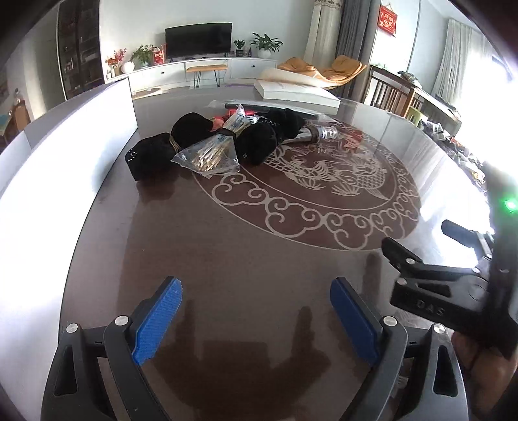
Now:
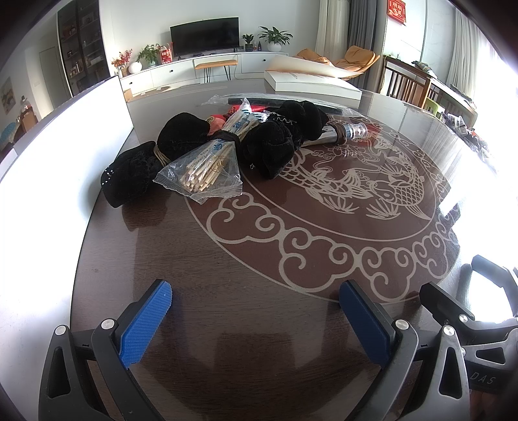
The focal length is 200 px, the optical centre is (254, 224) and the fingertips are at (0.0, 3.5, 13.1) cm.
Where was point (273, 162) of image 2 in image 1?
[260, 154]
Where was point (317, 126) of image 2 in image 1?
[295, 128]
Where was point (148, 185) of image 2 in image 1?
[166, 164]
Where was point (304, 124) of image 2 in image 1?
[285, 126]
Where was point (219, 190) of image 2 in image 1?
[221, 169]
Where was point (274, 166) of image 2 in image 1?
[261, 157]
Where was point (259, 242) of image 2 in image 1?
[250, 205]
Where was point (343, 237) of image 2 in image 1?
[312, 205]
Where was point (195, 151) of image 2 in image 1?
[203, 141]
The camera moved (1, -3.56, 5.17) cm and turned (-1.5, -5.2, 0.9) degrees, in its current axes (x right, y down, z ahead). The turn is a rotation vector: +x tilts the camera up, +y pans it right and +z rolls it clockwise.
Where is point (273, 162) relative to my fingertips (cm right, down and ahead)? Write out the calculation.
Same point in image 1: (260, 154)
Lens distortion: too large to triangulate
Depth by eye ≈ 15.2 cm
Right of the camera ≈ 1.5 cm
Down from the camera ≈ -4.9 cm
From the fingertips = (right, down, depth) - fingertips = (1.5, -4.9, 15.2) - (0.0, 3.5, 13.1) = (1.5, -8.4, 2.1) cm
Between the fingers? no
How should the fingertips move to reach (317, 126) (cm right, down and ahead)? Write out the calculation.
Same point in image 1: (295, 128)
Lens distortion: too large to triangulate
Depth by eye ≈ 16.5 cm
Right of the camera ≈ 5.9 cm
Down from the camera ≈ -9.2 cm
From the fingertips = (right, down, depth) - fingertips = (5.9, -9.2, 16.5) - (0.0, 3.5, 13.1) = (5.9, -12.7, 3.4) cm
Between the fingers? no
